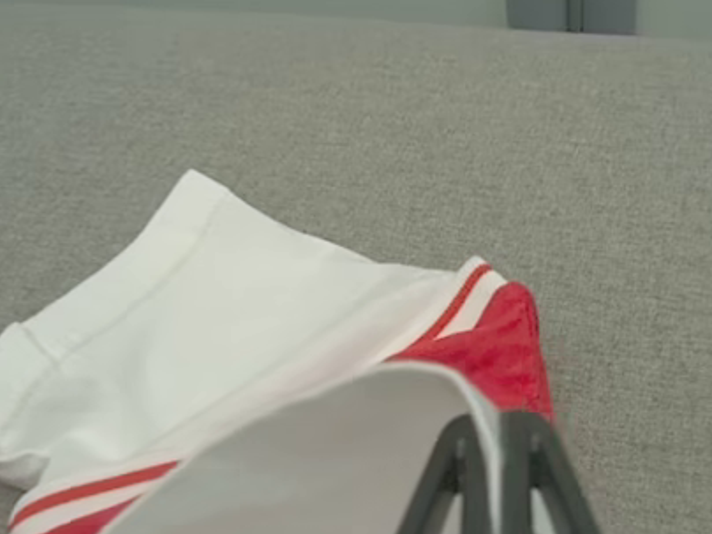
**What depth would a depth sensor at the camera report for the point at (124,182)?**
31.7 centimetres.

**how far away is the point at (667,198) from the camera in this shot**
27.1 centimetres.

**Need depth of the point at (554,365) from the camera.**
23.1 centimetres.

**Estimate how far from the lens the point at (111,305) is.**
25.1 centimetres.

